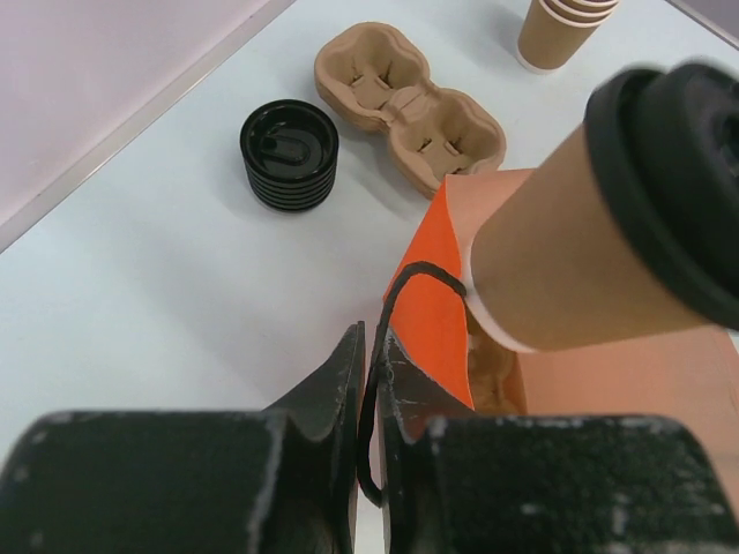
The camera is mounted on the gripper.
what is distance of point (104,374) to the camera 0.417m
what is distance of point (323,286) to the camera 0.459m
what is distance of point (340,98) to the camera 0.444m
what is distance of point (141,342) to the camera 0.428m
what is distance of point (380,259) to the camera 0.472m
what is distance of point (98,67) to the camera 0.425m
